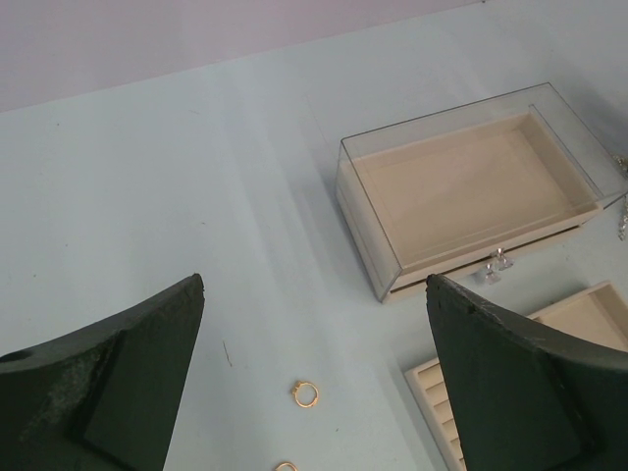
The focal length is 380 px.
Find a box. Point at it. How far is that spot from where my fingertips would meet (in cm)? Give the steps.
Where the fingertips would meet: at (312, 284), depth ≈ 14.9 cm
Box: at (439, 190), depth ≈ 40.2 cm
Ahead = object depth - fingertip depth = 40.2 - 14.9 = 25.3 cm
Right of the fingertips ≈ 12.9 cm
Down from the fingertips ≈ -6.8 cm
Distance = √(ahead² + right² + down²) = √(25.3² + 12.9² + (-6.8)²) = 29.2 cm
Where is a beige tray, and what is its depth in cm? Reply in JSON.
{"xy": [594, 316], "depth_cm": 38.9}
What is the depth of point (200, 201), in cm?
43.7
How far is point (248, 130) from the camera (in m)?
0.480
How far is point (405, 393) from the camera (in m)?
0.359
